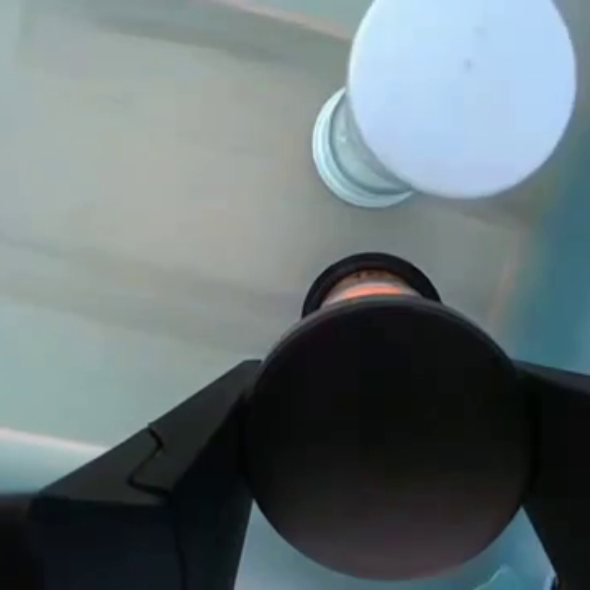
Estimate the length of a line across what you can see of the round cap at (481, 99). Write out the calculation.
Actual size ≈ 4.3 cm
Endpoints: (349, 99), (574, 99)
Size in pixels = 574 − 349 = 225 px
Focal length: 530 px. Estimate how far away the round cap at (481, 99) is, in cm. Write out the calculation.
Distance from the camera = focal length × actual size / size in pixels = 530 × 4.3 / 225 = 10.1 cm
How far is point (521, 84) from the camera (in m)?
0.099
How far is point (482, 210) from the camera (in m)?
0.205
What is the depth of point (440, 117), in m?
0.098
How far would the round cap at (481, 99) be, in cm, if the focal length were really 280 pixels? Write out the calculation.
Distance from the camera = focal length × actual size / size in pixels = 280 × 4.3 / 225 = 5.4 cm
